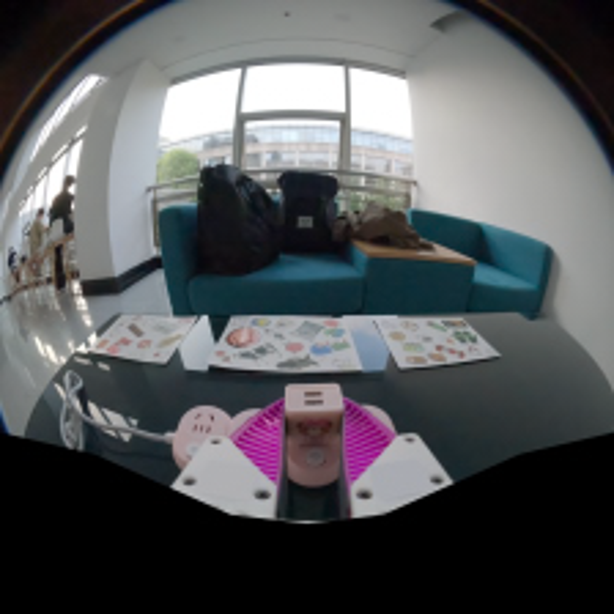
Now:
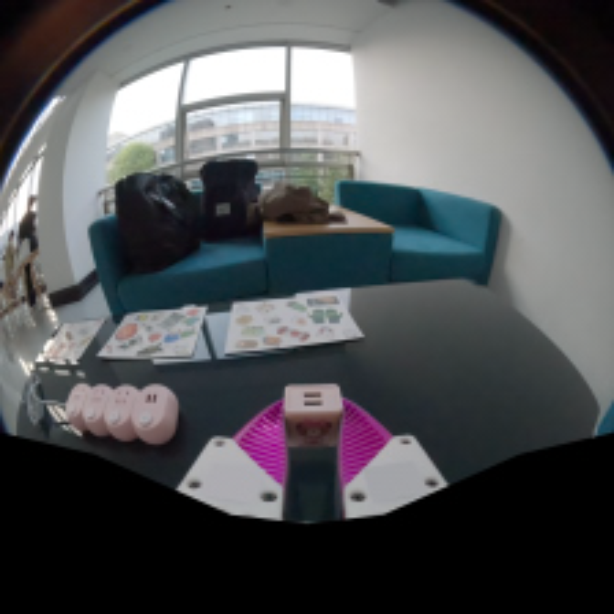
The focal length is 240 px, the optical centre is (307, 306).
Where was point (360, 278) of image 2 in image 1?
[445, 305]
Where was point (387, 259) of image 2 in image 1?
[468, 289]
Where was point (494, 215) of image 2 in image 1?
[548, 253]
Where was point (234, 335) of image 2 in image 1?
[395, 351]
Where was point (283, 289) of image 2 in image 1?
[376, 310]
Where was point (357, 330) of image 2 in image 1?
[492, 350]
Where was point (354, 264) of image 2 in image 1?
[442, 292]
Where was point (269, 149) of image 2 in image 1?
[330, 169]
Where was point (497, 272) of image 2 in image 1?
[546, 308]
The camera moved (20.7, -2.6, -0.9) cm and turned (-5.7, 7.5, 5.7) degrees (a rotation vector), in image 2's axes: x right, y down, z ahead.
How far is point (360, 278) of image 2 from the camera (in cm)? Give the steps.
Match in image 1: (445, 305)
Lens distortion: too large to triangulate
Estimated depth ≈ 86.2 cm
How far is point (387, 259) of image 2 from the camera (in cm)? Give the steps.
Match in image 1: (468, 289)
Lens distortion: too large to triangulate
Estimated depth ≈ 84.5 cm
